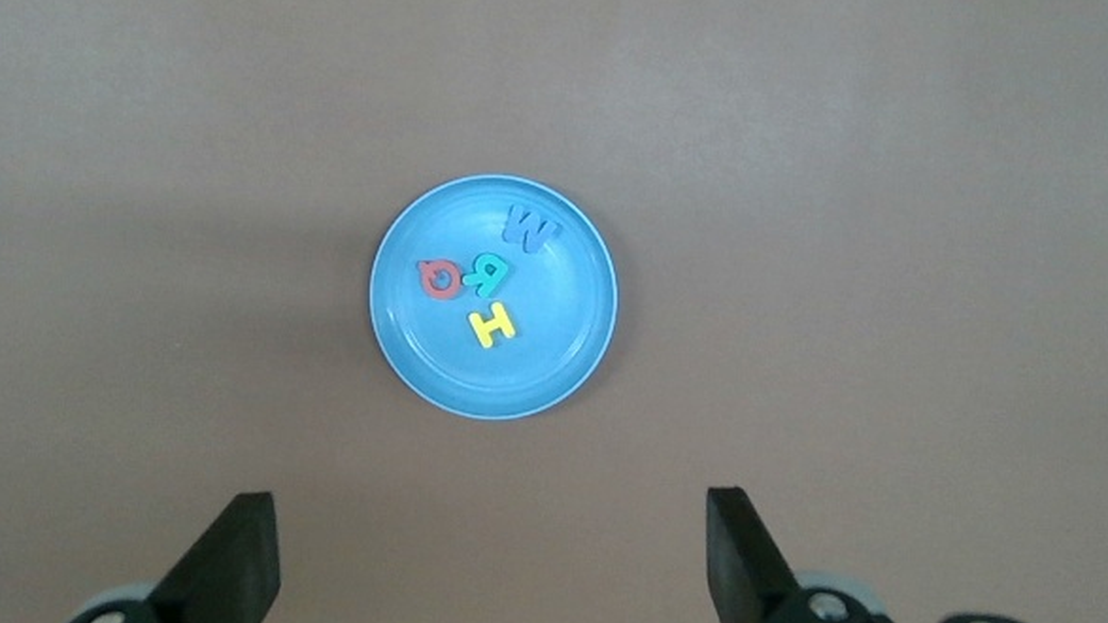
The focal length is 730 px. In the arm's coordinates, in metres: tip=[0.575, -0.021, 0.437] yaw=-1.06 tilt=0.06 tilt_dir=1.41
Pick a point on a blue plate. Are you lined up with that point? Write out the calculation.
Blue plate: at (493, 286)
Going straight down, the gripper lands at: (551, 266)
Gap right in the image: about -0.048 m
Gap up in the image: about -0.016 m
Image right, in the arm's axes = (cos(yaw), sin(yaw)) = (cos(-1.06), sin(-1.06)) = (0.489, -0.872)
Image up, in the arm's axes = (-sin(yaw), cos(yaw)) = (0.872, 0.489)
Move = gap right * image right + gap up * image up = -0.048 * (0.489, -0.872) + (-0.016) * (0.872, 0.489) = (-0.037, 0.034) m
New position = tip + move = (0.575, -0.021) + (-0.037, 0.034) = (0.538, 0.013) m
Length of the move = sqrt((-0.037)^2 + 0.034^2) = 0.050 m
Lined up (within 0.02 m)? 0.050 >= 0.02, so no
